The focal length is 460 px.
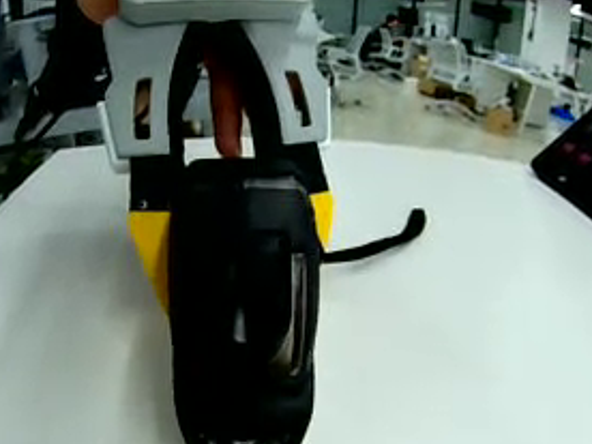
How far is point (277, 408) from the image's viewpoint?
0.13m

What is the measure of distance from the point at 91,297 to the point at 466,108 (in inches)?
170.53

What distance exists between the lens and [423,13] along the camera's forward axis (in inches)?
207.58

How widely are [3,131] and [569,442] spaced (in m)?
1.19

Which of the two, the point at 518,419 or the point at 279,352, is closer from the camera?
the point at 279,352

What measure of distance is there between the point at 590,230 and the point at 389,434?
1.074 ft

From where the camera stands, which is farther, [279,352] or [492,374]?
[492,374]

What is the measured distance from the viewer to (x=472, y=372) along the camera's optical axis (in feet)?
0.62

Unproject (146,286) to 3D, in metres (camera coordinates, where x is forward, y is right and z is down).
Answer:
(0.237, -0.081, 0.034)

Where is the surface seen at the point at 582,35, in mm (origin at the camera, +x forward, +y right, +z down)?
(4523, 3559, -2493)

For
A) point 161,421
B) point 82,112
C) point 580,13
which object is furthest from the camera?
point 580,13

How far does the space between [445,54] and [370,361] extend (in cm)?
481.2

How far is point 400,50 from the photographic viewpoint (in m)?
5.11

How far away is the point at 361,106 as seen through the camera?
147.99 inches

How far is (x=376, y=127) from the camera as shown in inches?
126.53

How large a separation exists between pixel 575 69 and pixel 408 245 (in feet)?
19.31

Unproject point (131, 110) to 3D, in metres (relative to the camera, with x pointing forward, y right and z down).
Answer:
(0.175, -0.066, -0.048)

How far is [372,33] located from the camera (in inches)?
208.42

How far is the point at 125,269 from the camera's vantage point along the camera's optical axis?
0.25 metres

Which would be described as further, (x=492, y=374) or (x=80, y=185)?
(x=80, y=185)

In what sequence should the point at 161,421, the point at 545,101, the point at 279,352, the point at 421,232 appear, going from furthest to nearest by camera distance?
the point at 545,101 → the point at 421,232 → the point at 161,421 → the point at 279,352

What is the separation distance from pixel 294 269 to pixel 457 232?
0.728ft

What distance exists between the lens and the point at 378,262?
0.886ft
